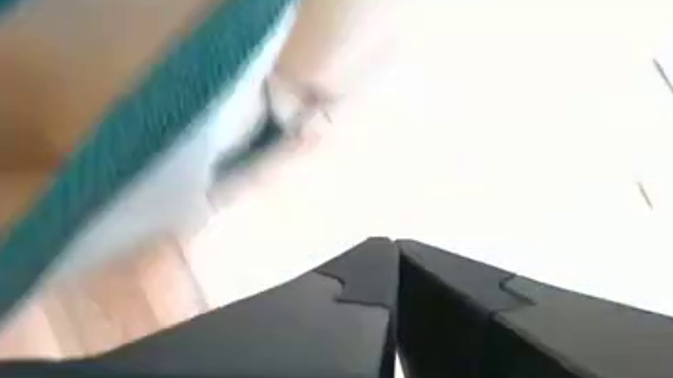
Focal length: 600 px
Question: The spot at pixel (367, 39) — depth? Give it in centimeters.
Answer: 18.5cm

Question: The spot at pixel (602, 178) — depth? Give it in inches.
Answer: 7.7in

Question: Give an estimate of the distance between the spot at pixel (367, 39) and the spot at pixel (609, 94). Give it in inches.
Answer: 3.5in

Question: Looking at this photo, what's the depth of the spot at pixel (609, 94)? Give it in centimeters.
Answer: 20.5cm

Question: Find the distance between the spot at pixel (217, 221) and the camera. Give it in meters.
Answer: 0.160m

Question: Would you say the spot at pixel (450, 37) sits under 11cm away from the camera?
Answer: no

